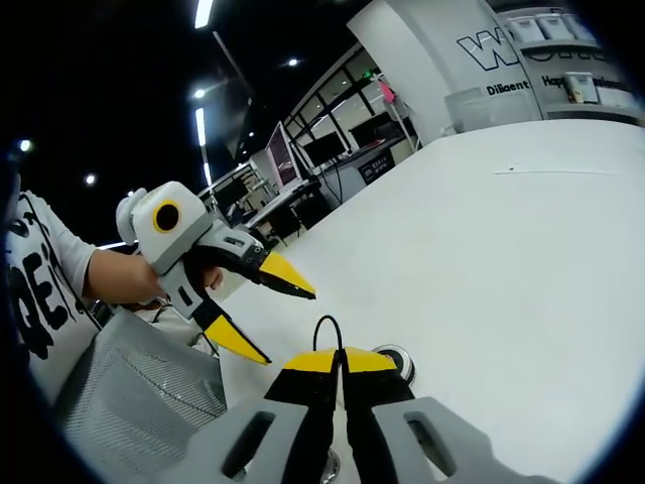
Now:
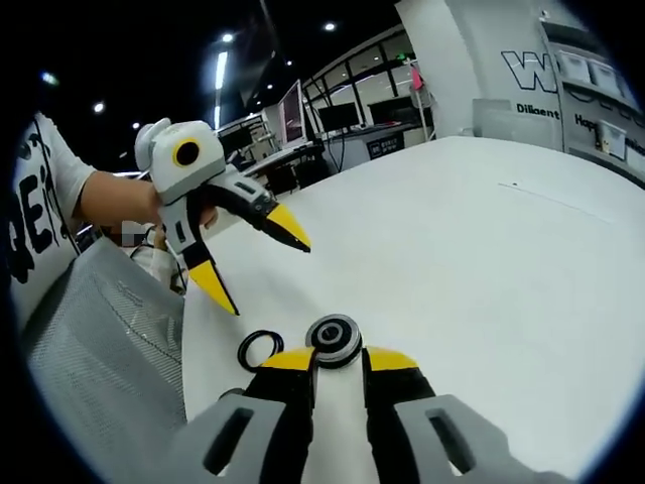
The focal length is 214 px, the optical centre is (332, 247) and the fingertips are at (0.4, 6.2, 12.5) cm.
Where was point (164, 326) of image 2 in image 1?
[201, 386]
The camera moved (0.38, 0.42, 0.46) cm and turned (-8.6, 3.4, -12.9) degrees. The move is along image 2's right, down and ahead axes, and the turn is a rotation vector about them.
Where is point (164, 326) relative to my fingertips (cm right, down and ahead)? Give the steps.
Match in image 1: (201, 386)
Lens distortion: too large to triangulate
Depth by eye: about 22.1 cm
Right of the camera: about -24.1 cm
Down from the camera: about 11.3 cm
From the fingertips = (right, down, depth) - fingertips = (-24.1, 11.3, 22.1) - (0.4, 6.2, 12.5) = (-24.5, 5.1, 9.6) cm
Between the fingers? no
